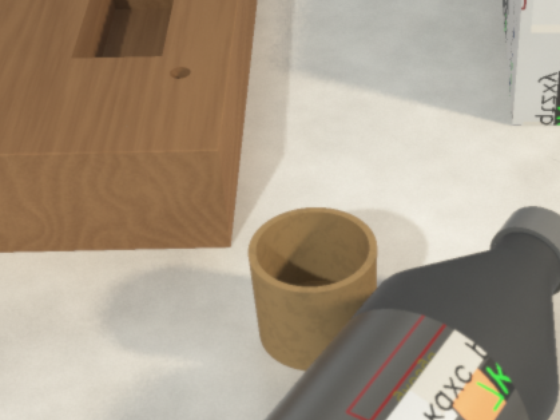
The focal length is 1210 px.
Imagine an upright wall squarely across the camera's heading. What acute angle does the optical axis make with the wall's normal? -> 39°.
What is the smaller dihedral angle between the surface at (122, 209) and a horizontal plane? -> 90°.
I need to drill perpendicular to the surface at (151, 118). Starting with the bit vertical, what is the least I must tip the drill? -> 0°.
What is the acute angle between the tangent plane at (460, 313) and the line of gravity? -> 80°.
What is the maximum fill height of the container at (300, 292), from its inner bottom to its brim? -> 33 mm.
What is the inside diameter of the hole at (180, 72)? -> 8 mm.
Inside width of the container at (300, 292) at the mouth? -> 40 mm.
